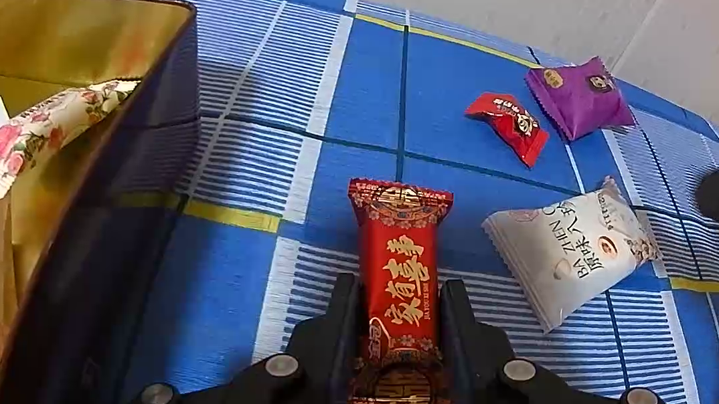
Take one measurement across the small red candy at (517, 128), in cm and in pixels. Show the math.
True span ≈ 4.2 cm
Opposite edges: (479, 96), (542, 150)
Span in the image = sqrt((542 - 479)^2 + (150 - 96)^2) = 83 px
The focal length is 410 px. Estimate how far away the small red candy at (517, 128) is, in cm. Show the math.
Depth = focal length * true span / span in the image = 410 * 4.2 / 83 = 20.7 cm
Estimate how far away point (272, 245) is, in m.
0.133
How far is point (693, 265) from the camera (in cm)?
18.2
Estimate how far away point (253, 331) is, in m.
0.112
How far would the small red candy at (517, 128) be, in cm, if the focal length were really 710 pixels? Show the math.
Depth = focal length * true span / span in the image = 710 * 4.2 / 83 = 35.9 cm
